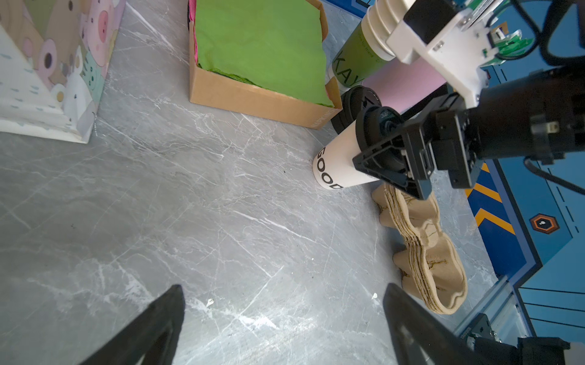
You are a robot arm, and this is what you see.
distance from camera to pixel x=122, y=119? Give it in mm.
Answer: 214 mm or so.
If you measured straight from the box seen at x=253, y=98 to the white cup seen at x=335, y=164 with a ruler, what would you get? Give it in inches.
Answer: Close to 5.3 in.
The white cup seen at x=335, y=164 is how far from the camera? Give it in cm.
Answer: Estimated at 28.0 cm.
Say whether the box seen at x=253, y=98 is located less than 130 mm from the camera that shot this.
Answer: No
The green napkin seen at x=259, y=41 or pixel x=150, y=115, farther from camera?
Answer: Probably the green napkin seen at x=259, y=41.
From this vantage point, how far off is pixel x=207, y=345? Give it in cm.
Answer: 19.9 cm, roughly.
